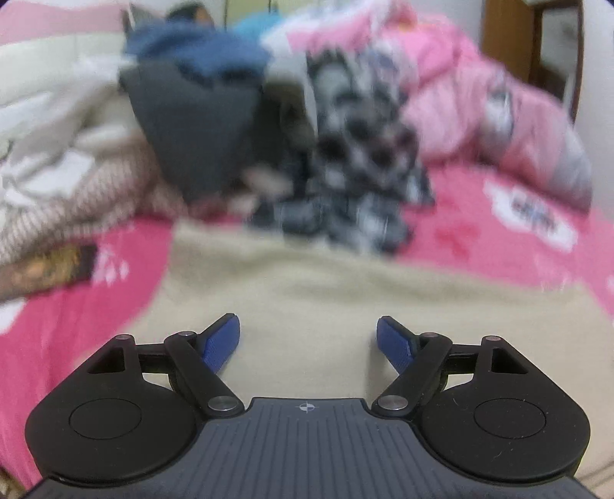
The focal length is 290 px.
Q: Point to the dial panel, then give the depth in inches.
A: no dial panel in view
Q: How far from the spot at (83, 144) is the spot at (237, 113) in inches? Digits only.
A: 8.4
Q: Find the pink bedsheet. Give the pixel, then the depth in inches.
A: (480, 246), 13.8 inches
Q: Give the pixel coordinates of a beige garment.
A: (307, 276)
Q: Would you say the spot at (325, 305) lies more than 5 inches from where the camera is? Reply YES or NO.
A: YES
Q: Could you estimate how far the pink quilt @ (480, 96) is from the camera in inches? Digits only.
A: 22.4
